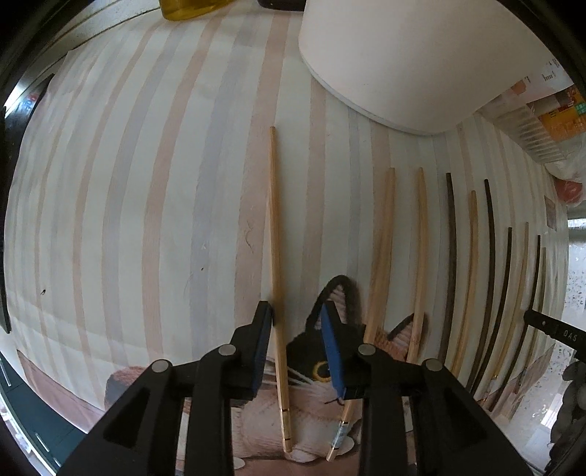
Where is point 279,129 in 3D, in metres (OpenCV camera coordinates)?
(-0.008, -0.060, 0.101)

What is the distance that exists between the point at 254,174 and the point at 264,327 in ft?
0.224

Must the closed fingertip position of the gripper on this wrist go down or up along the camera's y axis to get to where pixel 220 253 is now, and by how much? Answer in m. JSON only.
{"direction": "up", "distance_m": 0.033}

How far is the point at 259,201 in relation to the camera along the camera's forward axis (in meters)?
0.099

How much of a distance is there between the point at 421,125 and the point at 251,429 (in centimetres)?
20.6

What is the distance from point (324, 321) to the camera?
3.80 inches

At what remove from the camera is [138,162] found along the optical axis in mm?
92

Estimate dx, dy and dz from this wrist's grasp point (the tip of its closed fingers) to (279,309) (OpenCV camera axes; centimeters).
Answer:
(-0.7, -0.7, -3.0)

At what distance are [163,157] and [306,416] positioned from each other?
0.161 m

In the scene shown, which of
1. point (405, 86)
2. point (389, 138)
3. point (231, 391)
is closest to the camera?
point (231, 391)

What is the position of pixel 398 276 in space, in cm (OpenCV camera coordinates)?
(5.3, 1.4, 10.7)

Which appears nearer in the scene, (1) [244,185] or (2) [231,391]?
(2) [231,391]

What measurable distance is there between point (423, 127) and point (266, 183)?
10.2cm

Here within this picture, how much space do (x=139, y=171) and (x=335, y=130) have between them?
0.105m

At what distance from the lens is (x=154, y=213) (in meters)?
0.093

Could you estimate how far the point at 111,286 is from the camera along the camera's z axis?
0.090m

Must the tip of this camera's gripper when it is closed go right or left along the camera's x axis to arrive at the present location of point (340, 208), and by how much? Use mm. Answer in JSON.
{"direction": "right", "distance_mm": 21}

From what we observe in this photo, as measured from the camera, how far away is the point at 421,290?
108mm

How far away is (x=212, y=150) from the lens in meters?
0.097

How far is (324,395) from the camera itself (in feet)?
0.339

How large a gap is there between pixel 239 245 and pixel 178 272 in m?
0.032

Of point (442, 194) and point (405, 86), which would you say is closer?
point (405, 86)

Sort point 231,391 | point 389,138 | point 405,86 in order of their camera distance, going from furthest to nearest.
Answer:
point 389,138
point 405,86
point 231,391

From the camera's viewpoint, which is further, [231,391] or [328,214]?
[328,214]

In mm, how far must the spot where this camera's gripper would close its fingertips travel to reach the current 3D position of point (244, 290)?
43

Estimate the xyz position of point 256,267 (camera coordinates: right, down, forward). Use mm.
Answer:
(-18, 8, 99)

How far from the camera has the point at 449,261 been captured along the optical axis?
11.2 cm
